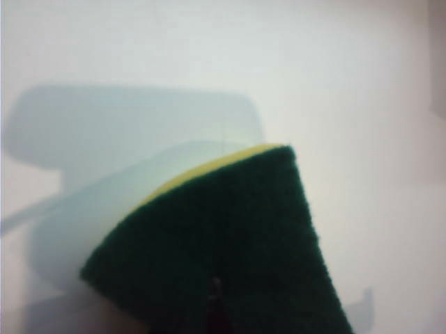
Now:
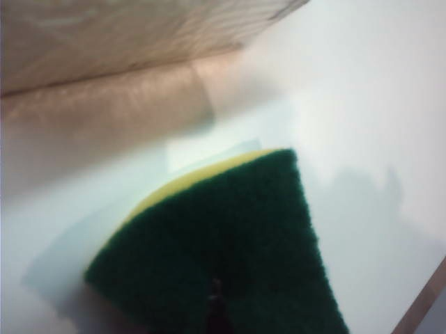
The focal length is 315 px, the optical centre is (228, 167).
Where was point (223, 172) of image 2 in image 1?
moved
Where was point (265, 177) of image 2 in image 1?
moved
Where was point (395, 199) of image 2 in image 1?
out of view
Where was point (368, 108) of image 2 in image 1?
out of view
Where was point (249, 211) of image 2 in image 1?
moved
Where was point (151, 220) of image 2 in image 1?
on the gripper
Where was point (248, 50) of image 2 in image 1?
out of view
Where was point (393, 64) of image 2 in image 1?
out of view
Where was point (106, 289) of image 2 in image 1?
on the gripper
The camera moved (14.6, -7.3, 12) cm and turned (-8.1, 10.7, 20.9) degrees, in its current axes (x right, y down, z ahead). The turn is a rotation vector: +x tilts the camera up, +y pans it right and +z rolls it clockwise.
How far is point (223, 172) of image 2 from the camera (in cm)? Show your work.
In image 1: it moved, so can't triangulate
Estimated depth: about 8.8 cm
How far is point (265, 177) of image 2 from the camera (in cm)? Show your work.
In image 1: it moved, so can't triangulate
Estimated depth: about 9.3 cm
